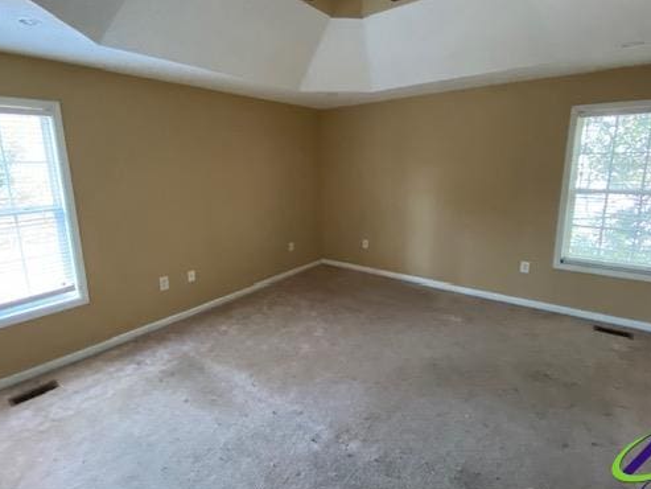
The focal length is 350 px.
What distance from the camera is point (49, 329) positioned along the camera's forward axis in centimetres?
260

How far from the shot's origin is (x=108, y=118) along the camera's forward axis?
2727 millimetres

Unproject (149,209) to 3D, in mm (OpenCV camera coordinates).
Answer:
(-1590, -322, 3091)

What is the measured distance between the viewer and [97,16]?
6.10ft

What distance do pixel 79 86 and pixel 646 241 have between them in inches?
192

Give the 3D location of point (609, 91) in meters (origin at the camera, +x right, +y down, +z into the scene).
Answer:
(2.49, -1.35, 3.07)

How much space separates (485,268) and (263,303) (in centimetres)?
251

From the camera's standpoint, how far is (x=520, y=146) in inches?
140

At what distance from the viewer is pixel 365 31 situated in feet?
9.39

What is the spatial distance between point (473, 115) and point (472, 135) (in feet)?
0.68

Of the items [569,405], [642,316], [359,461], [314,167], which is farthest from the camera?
[314,167]

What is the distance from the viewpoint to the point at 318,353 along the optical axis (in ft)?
9.38

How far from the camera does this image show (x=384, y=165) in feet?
14.7

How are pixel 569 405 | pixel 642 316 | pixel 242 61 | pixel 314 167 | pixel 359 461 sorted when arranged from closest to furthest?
1. pixel 359 461
2. pixel 569 405
3. pixel 242 61
4. pixel 642 316
5. pixel 314 167

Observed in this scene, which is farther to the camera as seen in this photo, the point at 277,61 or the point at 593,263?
the point at 593,263

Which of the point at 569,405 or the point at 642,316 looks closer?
the point at 569,405

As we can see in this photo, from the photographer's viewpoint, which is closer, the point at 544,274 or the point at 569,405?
the point at 569,405

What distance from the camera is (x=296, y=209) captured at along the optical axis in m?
4.80

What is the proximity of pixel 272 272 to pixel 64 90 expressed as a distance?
9.36 feet

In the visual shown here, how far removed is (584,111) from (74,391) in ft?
15.5

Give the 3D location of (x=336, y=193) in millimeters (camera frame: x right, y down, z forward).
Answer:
(145, -749, 5030)

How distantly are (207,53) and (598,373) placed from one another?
364cm

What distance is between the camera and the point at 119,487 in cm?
168
